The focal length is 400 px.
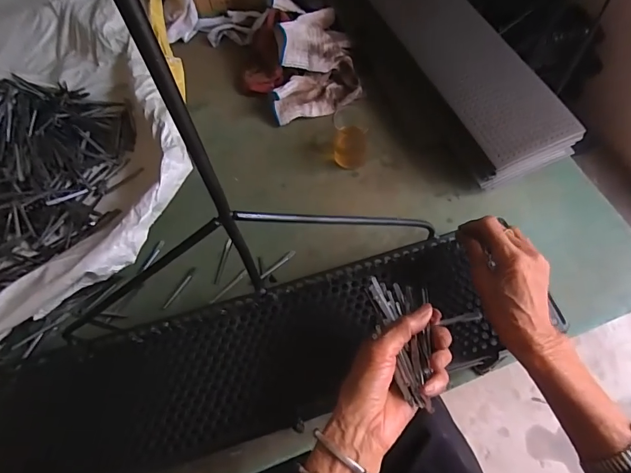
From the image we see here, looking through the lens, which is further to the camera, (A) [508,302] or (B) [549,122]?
(B) [549,122]

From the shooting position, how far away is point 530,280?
1.166ft

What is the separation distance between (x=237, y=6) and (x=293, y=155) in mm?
356

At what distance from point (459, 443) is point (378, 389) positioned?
257mm

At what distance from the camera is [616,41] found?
124.8 centimetres

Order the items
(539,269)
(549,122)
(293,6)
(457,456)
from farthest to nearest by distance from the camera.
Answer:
(293,6) > (549,122) > (457,456) > (539,269)

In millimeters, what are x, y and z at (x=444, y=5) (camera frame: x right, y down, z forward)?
(199, -355, 597)

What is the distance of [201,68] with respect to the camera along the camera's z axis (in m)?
0.743

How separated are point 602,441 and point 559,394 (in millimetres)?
44

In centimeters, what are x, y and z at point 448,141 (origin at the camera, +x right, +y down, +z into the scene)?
(19.5, -13.9, 57.0)

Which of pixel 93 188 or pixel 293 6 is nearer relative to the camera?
pixel 93 188

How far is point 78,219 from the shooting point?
596 millimetres

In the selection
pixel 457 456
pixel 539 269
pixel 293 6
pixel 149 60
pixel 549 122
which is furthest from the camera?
pixel 293 6

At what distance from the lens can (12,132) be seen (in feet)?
2.101

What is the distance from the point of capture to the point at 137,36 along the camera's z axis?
18.5cm

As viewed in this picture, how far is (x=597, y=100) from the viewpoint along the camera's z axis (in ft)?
4.363

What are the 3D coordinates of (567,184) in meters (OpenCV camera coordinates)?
(0.364, -0.075, 0.554)

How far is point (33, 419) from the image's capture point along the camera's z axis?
1.537 feet

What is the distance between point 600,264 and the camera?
0.500 meters

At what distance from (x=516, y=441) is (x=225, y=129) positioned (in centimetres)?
96.6

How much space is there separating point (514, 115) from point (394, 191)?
0.655 feet

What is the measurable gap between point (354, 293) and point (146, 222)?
287mm

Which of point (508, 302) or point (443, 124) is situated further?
point (443, 124)
